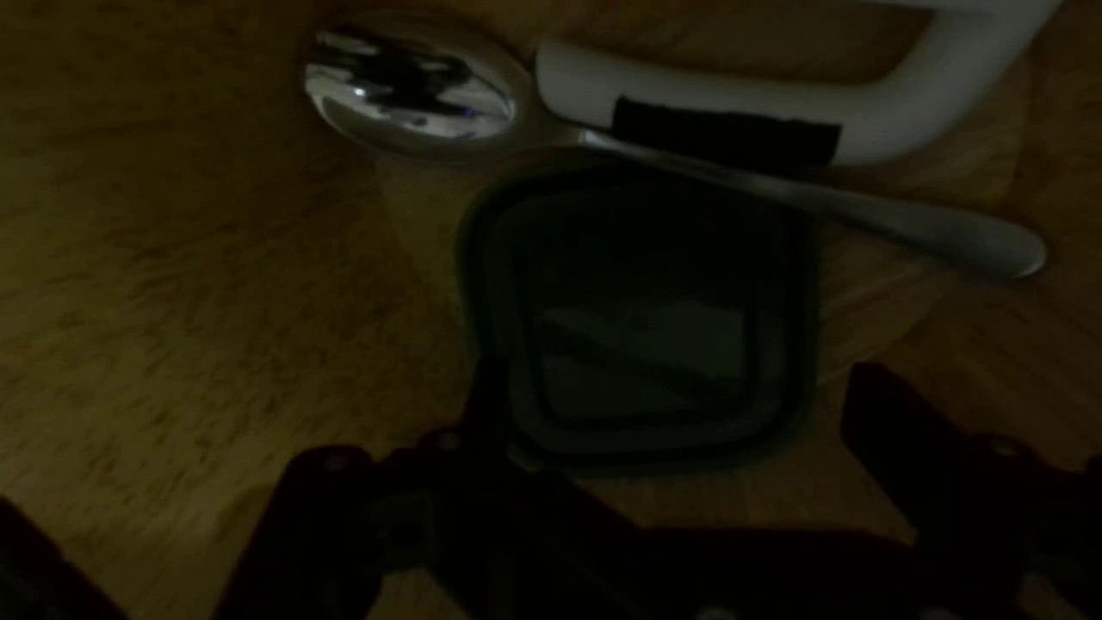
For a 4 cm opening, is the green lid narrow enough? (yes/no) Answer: No.
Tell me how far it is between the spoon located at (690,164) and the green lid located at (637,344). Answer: About 5.1 cm.
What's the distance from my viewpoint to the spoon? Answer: About 14.9 cm.
